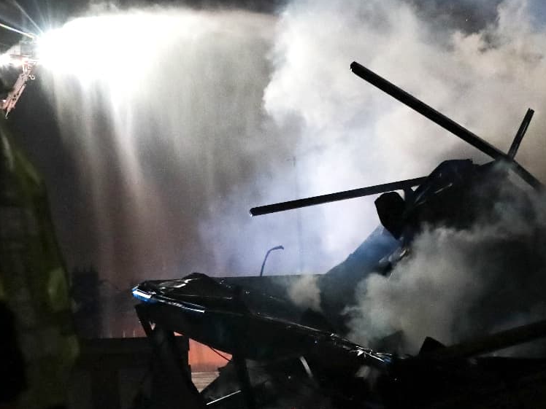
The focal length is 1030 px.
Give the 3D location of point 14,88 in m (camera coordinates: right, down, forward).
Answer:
(-0.65, -0.29, 2.57)

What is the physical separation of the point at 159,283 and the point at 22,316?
659cm

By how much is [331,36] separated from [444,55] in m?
1.91

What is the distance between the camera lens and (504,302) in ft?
25.0

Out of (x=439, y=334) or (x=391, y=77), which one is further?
(x=391, y=77)

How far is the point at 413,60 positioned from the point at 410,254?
743 cm

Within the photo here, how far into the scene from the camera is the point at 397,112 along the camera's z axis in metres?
15.4

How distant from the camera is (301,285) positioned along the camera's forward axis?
396 inches

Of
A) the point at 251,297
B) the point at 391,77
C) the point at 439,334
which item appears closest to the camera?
the point at 439,334

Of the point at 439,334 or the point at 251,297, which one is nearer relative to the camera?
the point at 439,334

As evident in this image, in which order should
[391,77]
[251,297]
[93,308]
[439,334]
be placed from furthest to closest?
[93,308] > [391,77] > [251,297] > [439,334]

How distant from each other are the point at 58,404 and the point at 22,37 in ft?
3.15

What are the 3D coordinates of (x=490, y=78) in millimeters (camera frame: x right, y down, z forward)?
(3033, -1756, 14728)

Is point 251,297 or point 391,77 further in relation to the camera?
point 391,77

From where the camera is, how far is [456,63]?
15.0 m

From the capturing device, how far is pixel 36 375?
192cm

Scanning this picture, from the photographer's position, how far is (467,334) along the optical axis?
7.51 metres

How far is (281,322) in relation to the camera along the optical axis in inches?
277

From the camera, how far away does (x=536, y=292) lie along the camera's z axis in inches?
294

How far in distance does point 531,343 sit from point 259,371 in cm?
384

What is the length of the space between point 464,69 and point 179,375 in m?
7.83

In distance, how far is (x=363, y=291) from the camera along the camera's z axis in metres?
9.09

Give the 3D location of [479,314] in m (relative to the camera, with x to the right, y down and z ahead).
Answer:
(1.51, 0.81, 7.63)
